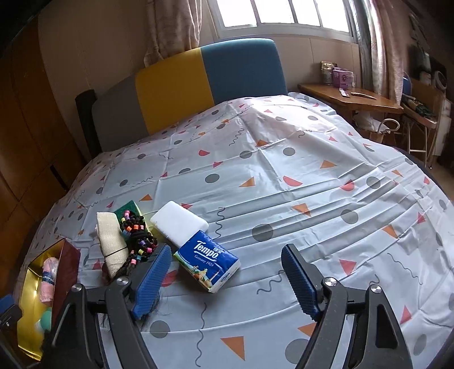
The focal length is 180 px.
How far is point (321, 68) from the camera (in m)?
0.83
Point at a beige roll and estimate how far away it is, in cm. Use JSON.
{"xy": [112, 244], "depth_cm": 21.0}
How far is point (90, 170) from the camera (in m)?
0.63
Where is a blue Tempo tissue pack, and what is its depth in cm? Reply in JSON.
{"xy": [208, 260], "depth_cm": 20.1}
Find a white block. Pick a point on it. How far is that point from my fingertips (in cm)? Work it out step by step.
Where the fingertips would meet: pixel (227, 246), depth: about 12.9 cm
White block: pixel (179, 223), depth: about 26.4 cm
Ahead = object depth - fingertip depth = 26.4 - 12.9 = 13.5 cm
Right of the fingertips: about -7.4 cm
Down from the fingertips: about 0.2 cm
Straight-line distance = sqrt(ahead^2 + right^2 + down^2) = sqrt(13.5^2 + (-7.4)^2 + 0.2^2) = 15.4 cm
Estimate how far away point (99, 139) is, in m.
0.83
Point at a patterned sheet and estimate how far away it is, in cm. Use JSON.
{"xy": [284, 184], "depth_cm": 29.7}
